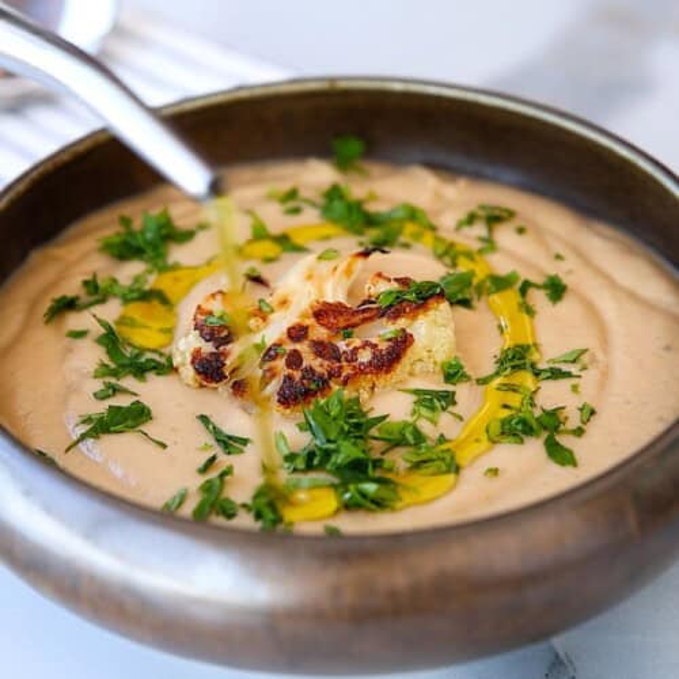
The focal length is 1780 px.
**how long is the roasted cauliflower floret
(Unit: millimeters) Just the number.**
56

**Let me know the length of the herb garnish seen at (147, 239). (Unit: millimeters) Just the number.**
25

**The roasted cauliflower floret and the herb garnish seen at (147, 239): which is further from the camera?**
herb garnish

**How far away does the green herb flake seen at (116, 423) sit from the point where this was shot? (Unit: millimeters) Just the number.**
352

